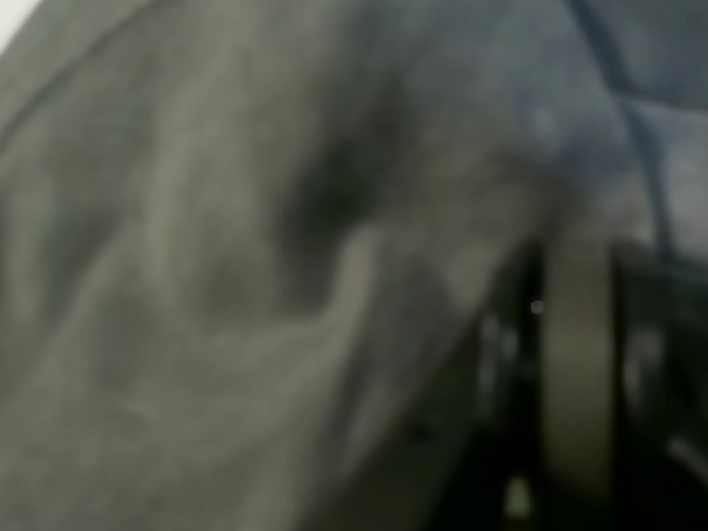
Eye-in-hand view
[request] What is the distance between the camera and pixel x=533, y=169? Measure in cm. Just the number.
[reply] 12.5
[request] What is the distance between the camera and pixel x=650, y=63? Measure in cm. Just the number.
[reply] 12.3
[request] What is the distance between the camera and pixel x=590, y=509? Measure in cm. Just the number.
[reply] 9.1
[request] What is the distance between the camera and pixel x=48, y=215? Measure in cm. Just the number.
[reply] 16.2
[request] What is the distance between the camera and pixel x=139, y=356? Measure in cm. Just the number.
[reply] 14.8
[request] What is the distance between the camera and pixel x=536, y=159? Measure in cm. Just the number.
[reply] 12.4
